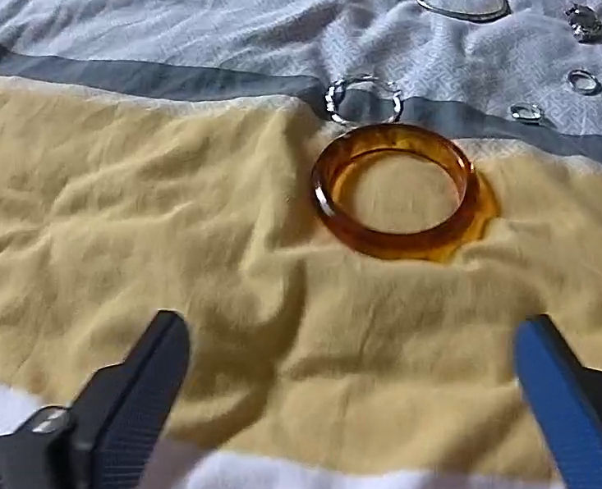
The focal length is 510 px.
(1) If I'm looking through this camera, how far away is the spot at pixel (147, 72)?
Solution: Roughly 27.8 centimetres.
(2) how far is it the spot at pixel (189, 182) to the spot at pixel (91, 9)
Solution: Roughly 19.0 centimetres.
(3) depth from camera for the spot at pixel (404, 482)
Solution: Roughly 15.4 centimetres.
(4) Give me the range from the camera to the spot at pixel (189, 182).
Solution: Roughly 23.6 centimetres.
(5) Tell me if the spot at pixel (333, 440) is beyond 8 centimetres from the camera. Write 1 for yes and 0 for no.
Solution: 1
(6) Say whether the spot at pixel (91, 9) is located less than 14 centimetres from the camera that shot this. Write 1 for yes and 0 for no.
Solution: 0
